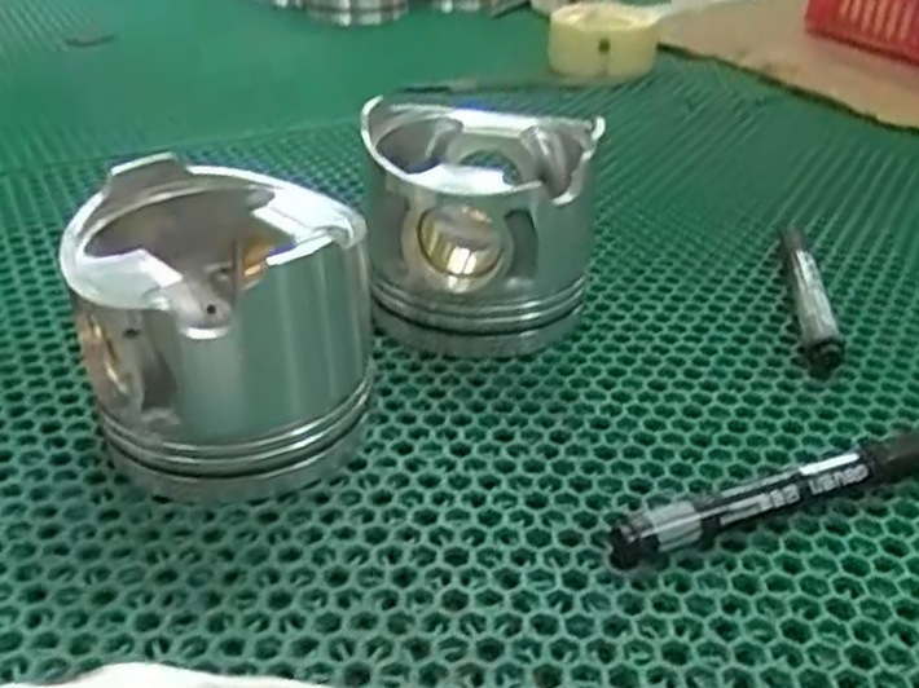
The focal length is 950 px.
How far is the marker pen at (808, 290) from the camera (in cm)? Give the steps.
Opposite edges: (783, 227), (830, 371)
Physical size across the line of sight ≈ 7.9 cm
Apparent size = sqrt((830 - 783)^2 + (371 - 227)^2) = 151 px
Depth = focal length * physical size / apparent size = 950 * 7.9 / 151 = 49.7 cm
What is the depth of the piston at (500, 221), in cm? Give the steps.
Opposite edges: (483, 109), (483, 356)
Physical size across the line of sight ≈ 12.2 cm
Apparent size = 356 - 109 = 247 px
Depth = focal length * physical size / apparent size = 950 * 12.2 / 247 = 46.9 cm
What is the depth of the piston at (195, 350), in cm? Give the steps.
Opposite edges: (209, 166), (209, 503)
Physical size across the line of sight ≈ 13.3 cm
Apparent size = 503 - 166 = 337 px
Depth = focal length * physical size / apparent size = 950 * 13.3 / 337 = 37.5 cm
